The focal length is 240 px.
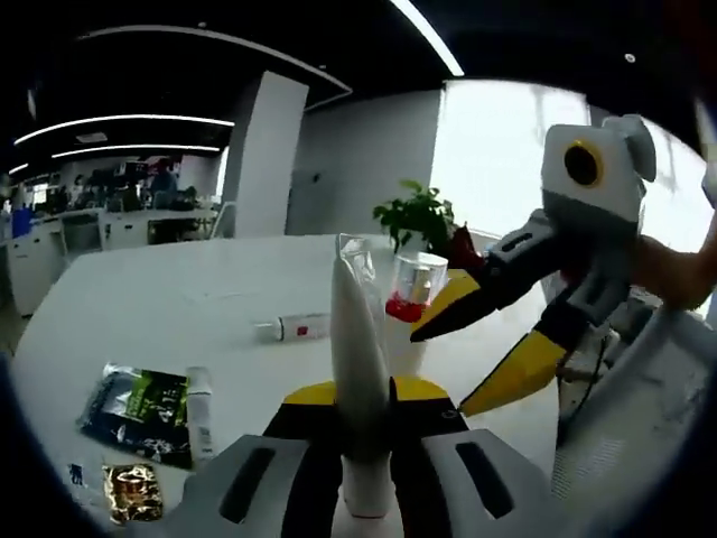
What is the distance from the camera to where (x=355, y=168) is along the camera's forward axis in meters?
2.964

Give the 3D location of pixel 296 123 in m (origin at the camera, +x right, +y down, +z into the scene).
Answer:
(-0.875, -1.904, 2.610)

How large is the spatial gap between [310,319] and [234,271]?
1.147 feet

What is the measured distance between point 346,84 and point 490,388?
12.333 feet

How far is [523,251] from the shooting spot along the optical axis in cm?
11.7

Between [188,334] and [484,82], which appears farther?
[484,82]

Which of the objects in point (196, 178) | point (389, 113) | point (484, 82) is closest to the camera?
point (484, 82)

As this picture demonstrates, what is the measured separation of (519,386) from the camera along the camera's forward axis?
0.224 feet

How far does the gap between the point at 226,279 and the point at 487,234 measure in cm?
224.6

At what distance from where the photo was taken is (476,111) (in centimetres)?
195.9

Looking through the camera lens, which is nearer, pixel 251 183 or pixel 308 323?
pixel 308 323

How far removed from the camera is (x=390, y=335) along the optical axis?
17.8 cm

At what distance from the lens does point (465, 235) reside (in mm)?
1014

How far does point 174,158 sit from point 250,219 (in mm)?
3230

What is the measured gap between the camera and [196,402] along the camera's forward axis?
0.471ft

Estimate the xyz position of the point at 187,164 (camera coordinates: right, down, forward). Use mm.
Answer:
(-3788, -2260, 3709)

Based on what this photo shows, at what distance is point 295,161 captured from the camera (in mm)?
3614

